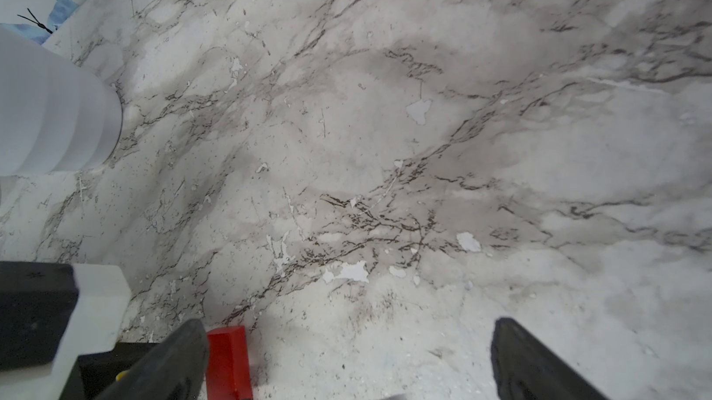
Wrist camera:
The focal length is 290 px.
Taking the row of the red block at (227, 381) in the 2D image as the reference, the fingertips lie above it.
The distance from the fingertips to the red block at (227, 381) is 6.2 inches.
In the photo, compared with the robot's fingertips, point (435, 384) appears lower.
